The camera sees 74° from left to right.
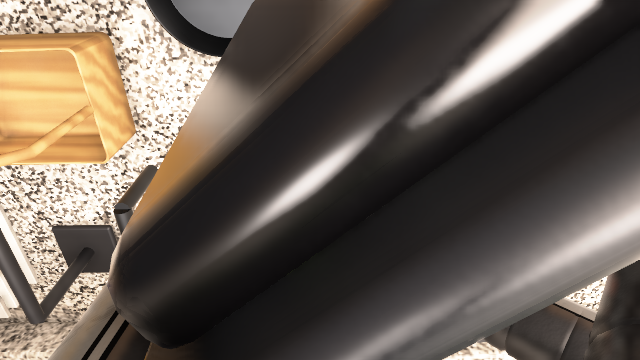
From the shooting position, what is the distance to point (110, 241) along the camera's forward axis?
2.066 feet

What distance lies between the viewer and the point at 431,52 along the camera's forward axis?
0.028 m

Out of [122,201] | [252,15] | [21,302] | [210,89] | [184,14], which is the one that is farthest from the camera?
[21,302]

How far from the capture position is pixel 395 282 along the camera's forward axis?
0.027 m

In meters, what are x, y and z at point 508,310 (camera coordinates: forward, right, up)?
(0.025, 0.011, -0.008)

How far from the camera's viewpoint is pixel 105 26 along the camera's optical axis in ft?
1.590

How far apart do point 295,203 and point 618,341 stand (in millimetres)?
43

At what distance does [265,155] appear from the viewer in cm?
3.3

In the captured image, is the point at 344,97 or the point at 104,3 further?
the point at 104,3

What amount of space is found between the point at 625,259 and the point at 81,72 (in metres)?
0.496

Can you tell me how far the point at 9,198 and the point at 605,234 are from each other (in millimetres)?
748

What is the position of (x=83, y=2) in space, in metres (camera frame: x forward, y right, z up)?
(0.472, -0.263, 0.197)

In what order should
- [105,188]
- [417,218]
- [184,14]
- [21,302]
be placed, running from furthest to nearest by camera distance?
1. [105,188]
2. [21,302]
3. [184,14]
4. [417,218]

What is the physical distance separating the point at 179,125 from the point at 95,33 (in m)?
0.136

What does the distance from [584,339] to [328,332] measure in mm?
86

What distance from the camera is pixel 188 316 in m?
0.040

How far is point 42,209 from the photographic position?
24.37 inches

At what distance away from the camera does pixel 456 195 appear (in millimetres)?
28

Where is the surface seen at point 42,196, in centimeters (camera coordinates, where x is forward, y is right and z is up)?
(60.7, -39.6, -2.4)

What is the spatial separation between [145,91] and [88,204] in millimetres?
207

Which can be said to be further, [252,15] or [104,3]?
[104,3]

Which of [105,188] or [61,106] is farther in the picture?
[105,188]

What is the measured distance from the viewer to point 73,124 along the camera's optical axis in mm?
416
